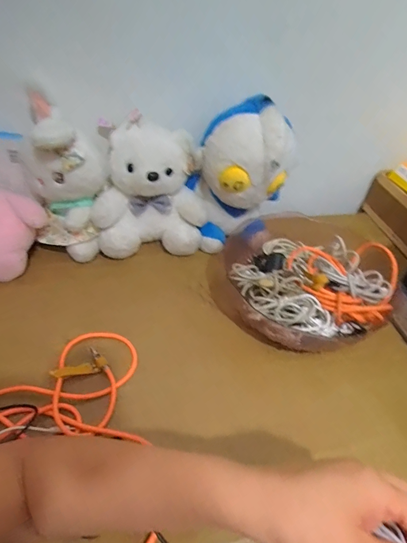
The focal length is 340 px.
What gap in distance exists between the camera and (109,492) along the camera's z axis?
0.265 m

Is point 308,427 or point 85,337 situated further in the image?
point 85,337

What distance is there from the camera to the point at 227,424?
0.423 metres

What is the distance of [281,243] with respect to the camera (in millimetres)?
573

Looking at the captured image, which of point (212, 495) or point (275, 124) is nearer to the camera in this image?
point (212, 495)

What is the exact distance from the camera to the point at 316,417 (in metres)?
0.427

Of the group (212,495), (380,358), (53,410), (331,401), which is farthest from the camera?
(380,358)

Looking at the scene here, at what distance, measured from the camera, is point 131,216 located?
550 mm

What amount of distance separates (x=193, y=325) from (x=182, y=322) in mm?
19

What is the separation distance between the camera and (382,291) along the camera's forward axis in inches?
18.53

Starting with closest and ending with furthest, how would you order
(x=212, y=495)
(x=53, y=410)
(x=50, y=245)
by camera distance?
(x=212, y=495)
(x=53, y=410)
(x=50, y=245)

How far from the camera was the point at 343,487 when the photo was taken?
0.714 ft

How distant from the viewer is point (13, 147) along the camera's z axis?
0.494 meters

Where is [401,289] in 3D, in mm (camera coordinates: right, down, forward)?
(291, 26, 499)

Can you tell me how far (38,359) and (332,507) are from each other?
0.387 metres

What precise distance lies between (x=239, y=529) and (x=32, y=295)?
1.388ft

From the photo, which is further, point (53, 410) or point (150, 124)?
point (150, 124)

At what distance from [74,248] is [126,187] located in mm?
131

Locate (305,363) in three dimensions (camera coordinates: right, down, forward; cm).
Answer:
(14.2, 12.9, 47.4)

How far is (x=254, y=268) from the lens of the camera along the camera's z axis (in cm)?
48.3

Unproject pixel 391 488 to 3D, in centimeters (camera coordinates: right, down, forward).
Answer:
(12.2, 14.1, 22.0)

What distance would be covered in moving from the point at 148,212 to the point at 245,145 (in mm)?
185

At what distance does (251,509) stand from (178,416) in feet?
0.712
